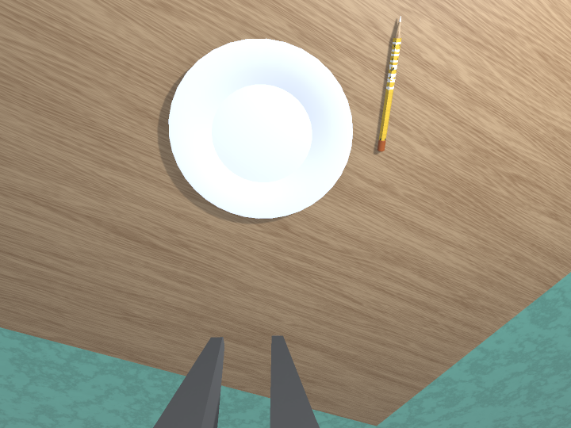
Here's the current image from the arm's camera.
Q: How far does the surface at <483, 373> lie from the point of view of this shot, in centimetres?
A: 223.6 cm
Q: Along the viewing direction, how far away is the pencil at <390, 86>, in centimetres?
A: 32.8 cm
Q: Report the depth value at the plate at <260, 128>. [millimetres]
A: 350 mm
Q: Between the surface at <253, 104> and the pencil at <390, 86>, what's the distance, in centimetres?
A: 14.0 cm
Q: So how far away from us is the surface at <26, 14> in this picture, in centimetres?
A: 29.3 cm
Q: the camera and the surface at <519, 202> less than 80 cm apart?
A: yes
